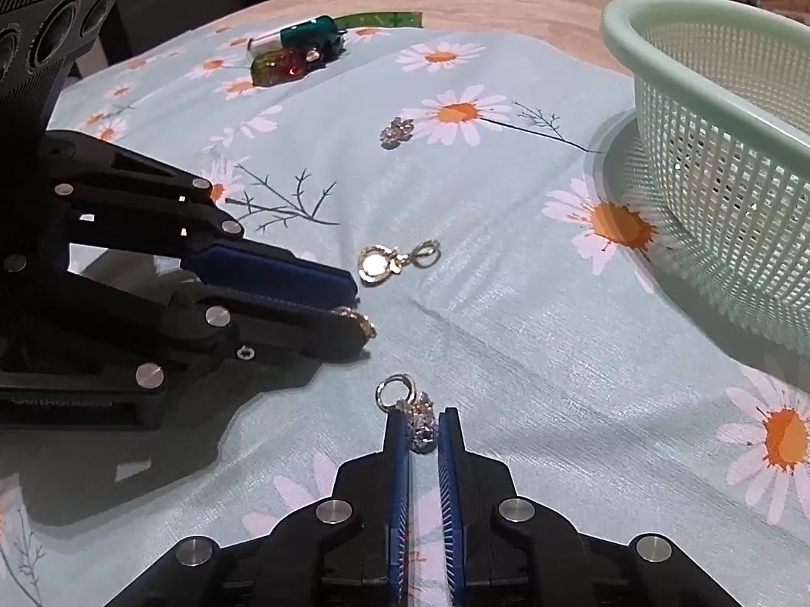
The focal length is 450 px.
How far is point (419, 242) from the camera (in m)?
0.166
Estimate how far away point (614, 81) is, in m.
0.242
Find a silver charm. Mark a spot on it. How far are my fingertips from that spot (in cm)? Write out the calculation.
Where the fingertips would meet: pixel (417, 436), depth ≈ 12.9 cm
Silver charm: pixel (379, 263), depth ≈ 16.2 cm
Forward = object depth - fingertip depth = 16.2 - 12.9 = 3.3 cm
Right of the fingertips ≈ -1.3 cm
Down from the fingertips ≈ -5.4 cm
Distance = √(forward² + right² + down²) = √(3.3² + (-1.3)² + (-5.4)²) = 6.5 cm
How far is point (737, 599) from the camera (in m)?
0.076
